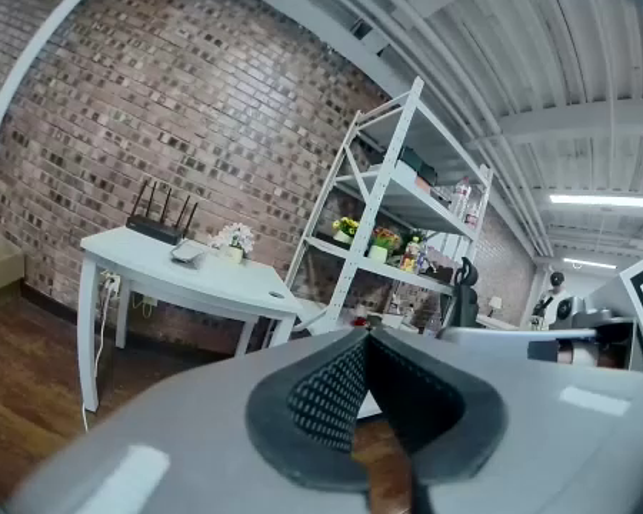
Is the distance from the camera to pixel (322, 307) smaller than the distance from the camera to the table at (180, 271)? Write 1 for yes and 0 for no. 0
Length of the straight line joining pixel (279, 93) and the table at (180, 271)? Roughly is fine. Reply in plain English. The estimated distance from the table at (180, 271) to pixel (279, 93) is 4 ft.
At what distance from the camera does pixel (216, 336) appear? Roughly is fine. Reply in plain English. Relative to the camera, pixel (216, 336) sits at a depth of 4 ft.
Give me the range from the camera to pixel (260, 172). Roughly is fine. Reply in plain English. From where the picture was taken, pixel (260, 172) is about 4 ft away.
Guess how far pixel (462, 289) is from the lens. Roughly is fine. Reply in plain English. Relative to the camera, pixel (462, 289) sits at a depth of 4 ft.
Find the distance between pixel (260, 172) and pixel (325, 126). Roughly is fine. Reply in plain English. Pixel (260, 172) and pixel (325, 126) are 2 ft apart.
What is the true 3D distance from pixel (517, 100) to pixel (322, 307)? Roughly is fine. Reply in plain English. The actual distance between pixel (517, 100) and pixel (322, 307) is close to 9 ft.
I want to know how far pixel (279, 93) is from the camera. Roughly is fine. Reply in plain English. In camera coordinates, pixel (279, 93) has a depth of 4 ft.
